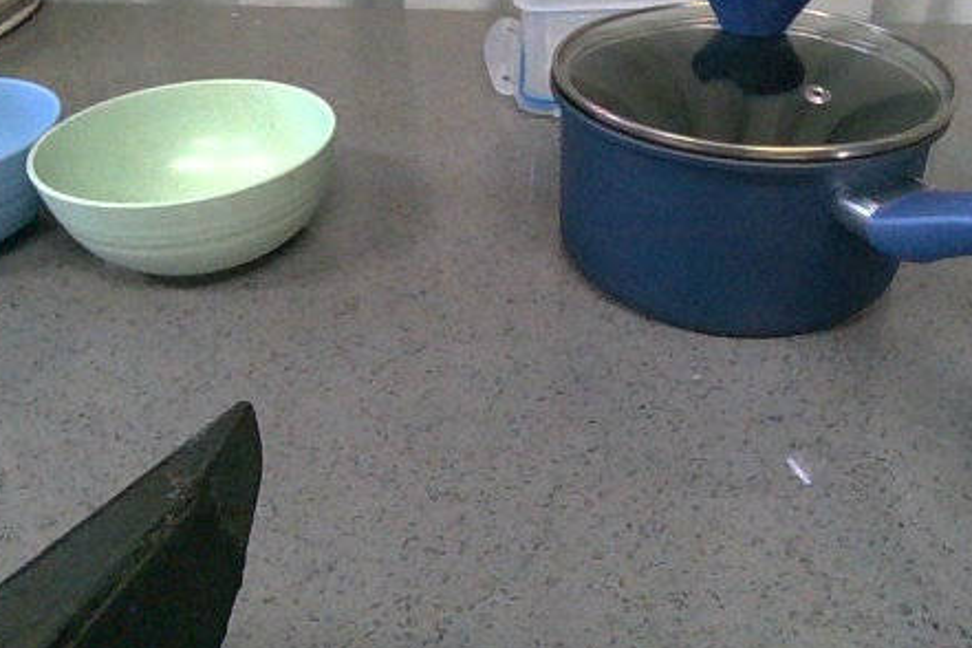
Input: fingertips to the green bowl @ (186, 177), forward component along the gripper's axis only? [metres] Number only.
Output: 0.333
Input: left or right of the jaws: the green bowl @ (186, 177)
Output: left
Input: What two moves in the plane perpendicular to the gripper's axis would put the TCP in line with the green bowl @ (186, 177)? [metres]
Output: 0.190 to the left, 0.135 down
